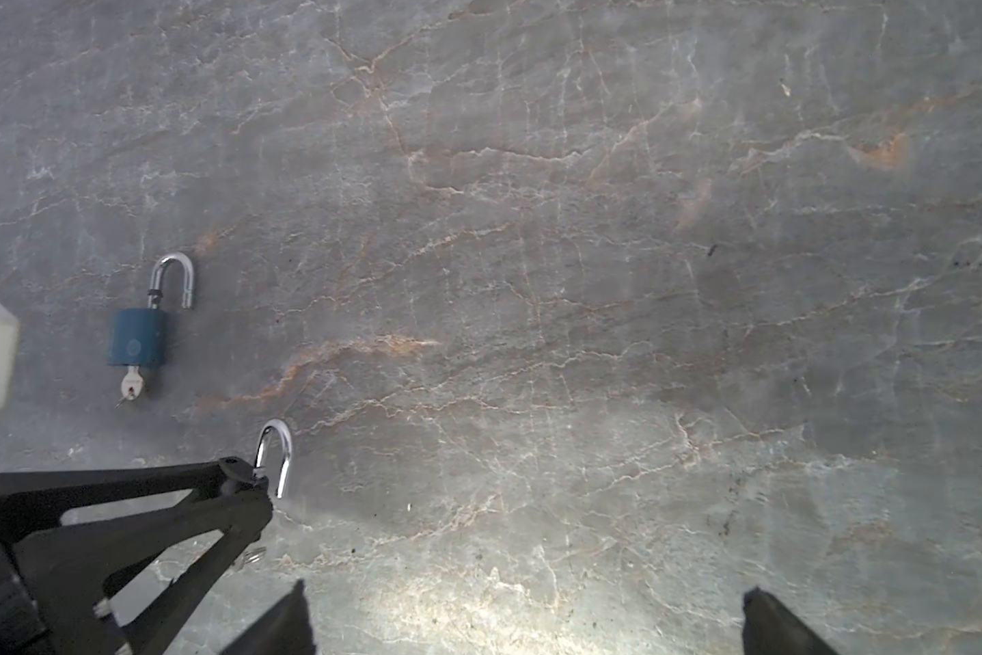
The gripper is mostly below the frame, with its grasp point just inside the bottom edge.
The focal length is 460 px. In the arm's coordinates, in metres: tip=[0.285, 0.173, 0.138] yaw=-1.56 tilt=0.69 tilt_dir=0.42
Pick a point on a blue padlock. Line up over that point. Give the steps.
Blue padlock: pixel (138, 335)
Where the gripper would land: (605, 515)
Error right in the picture ≈ -0.298 m
Error up in the picture ≈ 0.093 m
Picture right, in the arm's axes = (cos(yaw), sin(yaw)) = (cos(-1.56), sin(-1.56)) = (0.011, -1.000)
Picture up, in the arm's axes = (-sin(yaw), cos(yaw)) = (1.000, 0.011)
Move = error right * picture right + error up * picture up = -0.298 * (0.011, -1.000) + 0.093 * (1.000, 0.011) = (0.090, 0.299) m
New position = tip + move = (0.285, 0.173) + (0.090, 0.299) = (0.375, 0.472) m
Length of the move = sqrt(0.090^2 + 0.299^2) = 0.312 m
Lined up to begin with (within 0.02 m)? 0.312 >= 0.02, so no
